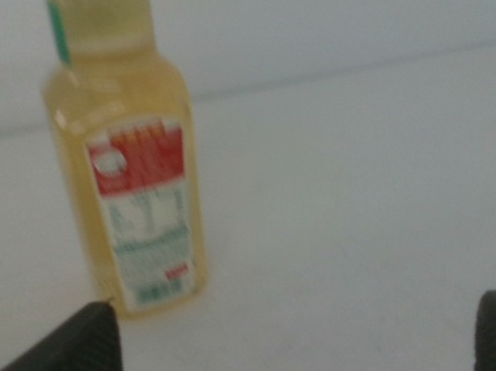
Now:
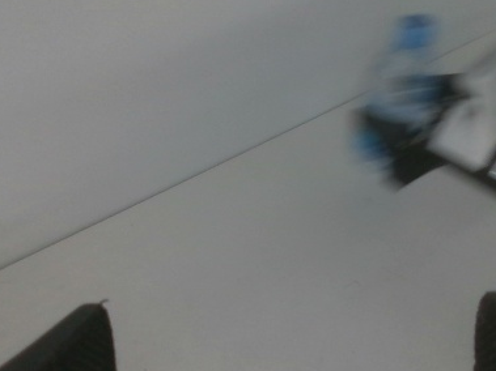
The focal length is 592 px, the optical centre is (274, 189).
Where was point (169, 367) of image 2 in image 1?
[220, 251]
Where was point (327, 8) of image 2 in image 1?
out of view
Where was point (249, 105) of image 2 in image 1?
[377, 4]
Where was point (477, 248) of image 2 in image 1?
out of view
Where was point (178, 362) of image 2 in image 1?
[234, 249]
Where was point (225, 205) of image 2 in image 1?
[328, 119]
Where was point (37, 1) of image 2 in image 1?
out of view
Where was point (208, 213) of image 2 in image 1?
[305, 123]
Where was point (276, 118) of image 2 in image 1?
[406, 39]
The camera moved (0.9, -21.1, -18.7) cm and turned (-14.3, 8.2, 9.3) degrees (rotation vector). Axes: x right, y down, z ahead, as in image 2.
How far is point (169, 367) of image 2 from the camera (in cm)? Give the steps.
Same point in image 1: (220, 251)
Lens distortion: small
Without the rotation = (220, 251) rotated by (14.3, -8.2, -9.3) degrees = (131, 118)
Shift in y = 118 - 367 = -249 px
Pixels from centre = 118 - 189 = -71 px
Depth = (focal length · move down - pixels from centre · move ahead) / shift = (592 · (-21.1) - (-71) · (-18.7)) / (-249) = (-12491.2 - 1327.7) / (-249) = -13818.9 / (-249) = 55.5 cm
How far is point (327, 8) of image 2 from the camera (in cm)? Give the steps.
Same point in image 1: out of view, so can't triangulate
Estimated depth ≈ 64.4 cm
